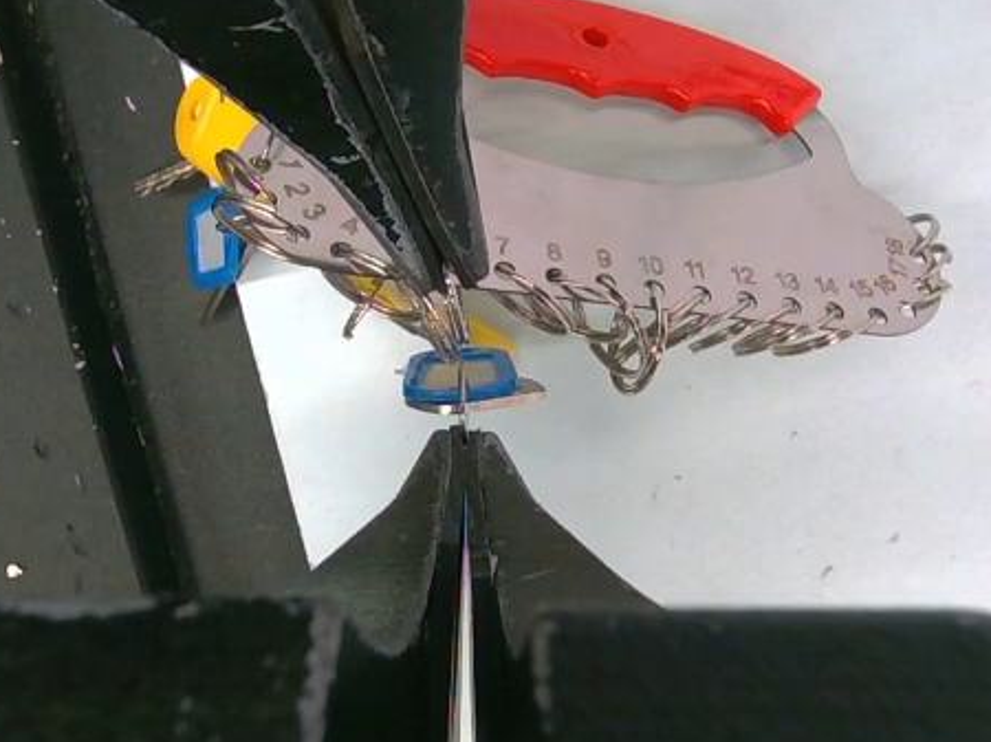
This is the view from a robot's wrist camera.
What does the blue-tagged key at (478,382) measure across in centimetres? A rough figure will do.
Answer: 1 centimeter
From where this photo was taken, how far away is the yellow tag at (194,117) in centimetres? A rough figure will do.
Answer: 21 centimeters
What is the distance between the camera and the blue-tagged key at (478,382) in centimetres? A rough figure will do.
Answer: 16 centimeters
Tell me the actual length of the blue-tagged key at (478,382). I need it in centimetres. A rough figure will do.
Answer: 2 centimeters
